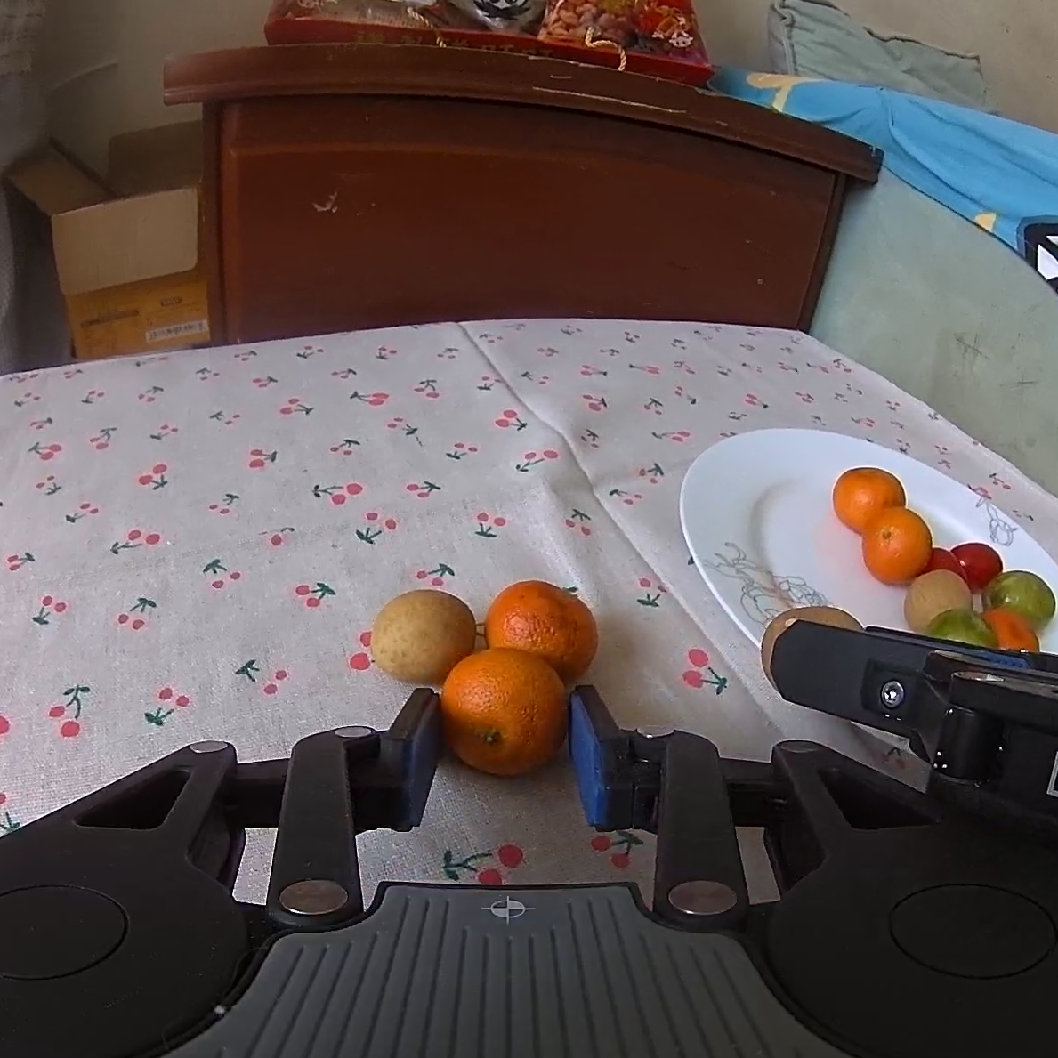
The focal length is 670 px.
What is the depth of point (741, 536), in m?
0.234
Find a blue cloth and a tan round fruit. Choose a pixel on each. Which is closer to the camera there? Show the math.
Blue cloth: at (951, 150), depth ≈ 32.1 cm
Tan round fruit: at (422, 633), depth ≈ 16.6 cm
Compare the depths: 16.6 < 32.1
Closer to the camera: tan round fruit
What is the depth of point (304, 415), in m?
0.282
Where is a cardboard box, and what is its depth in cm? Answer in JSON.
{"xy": [125, 238], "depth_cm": 39.9}
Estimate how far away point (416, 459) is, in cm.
26.5
